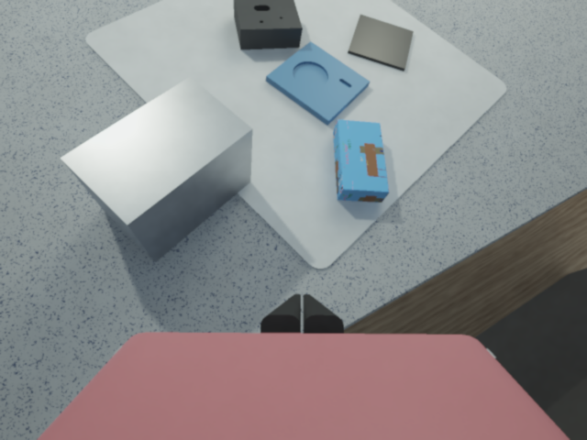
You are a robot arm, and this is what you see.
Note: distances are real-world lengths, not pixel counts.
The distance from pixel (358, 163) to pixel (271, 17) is 23.3cm.
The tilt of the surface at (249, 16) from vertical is 90 deg.
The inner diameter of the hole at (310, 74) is 4.6cm.
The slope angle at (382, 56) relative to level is 1 deg.
